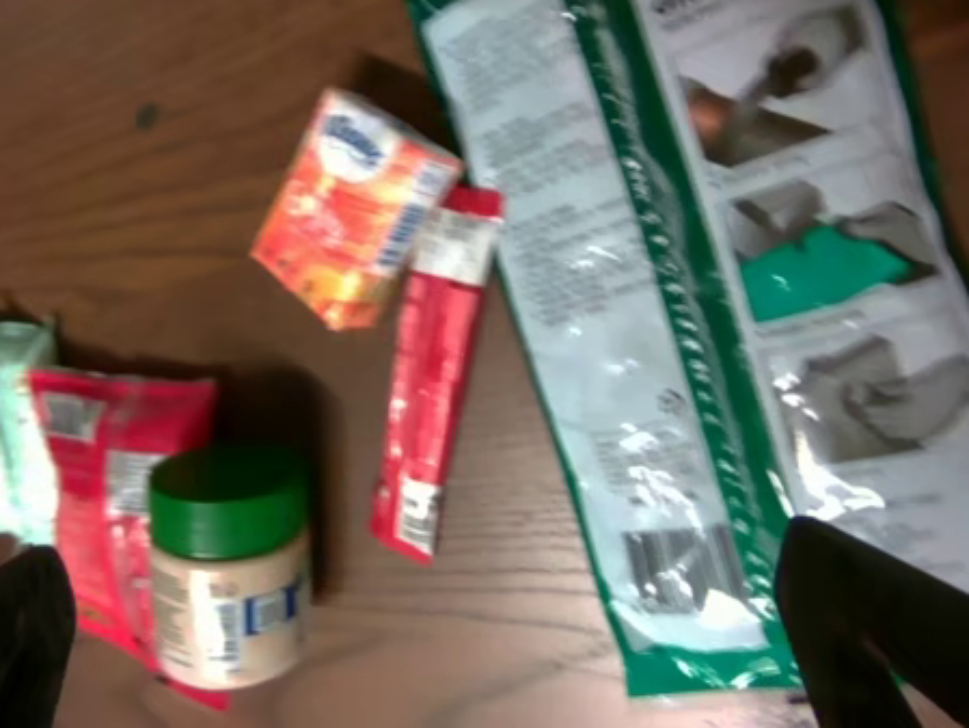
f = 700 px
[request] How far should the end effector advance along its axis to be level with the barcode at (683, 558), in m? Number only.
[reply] 0.115
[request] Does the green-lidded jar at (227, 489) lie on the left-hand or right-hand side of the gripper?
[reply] left
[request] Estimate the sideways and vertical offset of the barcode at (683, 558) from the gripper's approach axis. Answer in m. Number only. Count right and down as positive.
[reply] (0.095, 0.098)
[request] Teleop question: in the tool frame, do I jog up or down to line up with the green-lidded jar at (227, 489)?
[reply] down
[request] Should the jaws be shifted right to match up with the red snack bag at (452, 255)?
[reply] yes
